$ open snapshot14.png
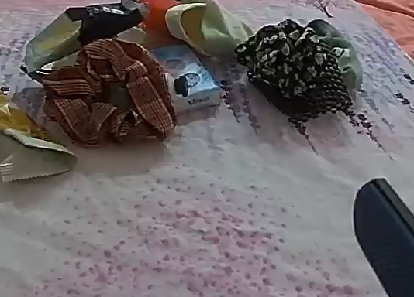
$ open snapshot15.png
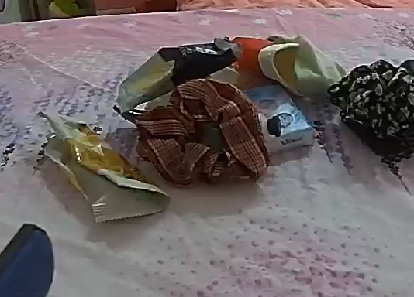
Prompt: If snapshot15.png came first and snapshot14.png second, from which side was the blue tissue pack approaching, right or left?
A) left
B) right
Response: B) right

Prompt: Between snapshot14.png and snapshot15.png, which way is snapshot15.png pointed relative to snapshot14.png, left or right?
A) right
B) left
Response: B) left

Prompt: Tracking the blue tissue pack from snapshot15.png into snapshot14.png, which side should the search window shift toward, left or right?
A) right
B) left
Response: B) left

